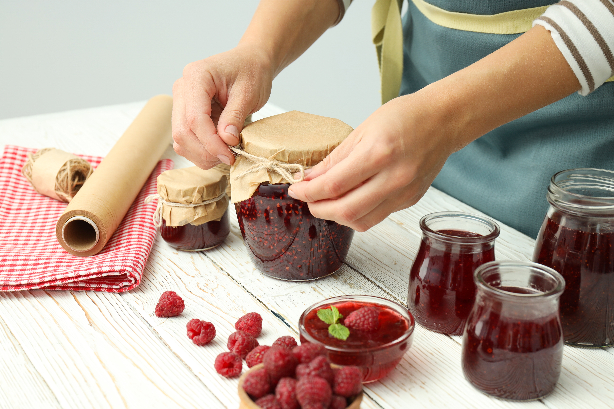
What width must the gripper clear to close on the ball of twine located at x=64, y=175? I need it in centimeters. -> 4.3 cm
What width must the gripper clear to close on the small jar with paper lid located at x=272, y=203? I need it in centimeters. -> 11.2 cm
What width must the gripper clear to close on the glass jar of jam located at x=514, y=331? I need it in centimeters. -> 7.3 cm
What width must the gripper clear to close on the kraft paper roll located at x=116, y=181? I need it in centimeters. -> 5.2 cm
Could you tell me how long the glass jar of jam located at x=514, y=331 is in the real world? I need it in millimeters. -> 103 mm
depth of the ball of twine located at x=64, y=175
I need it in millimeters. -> 909 mm
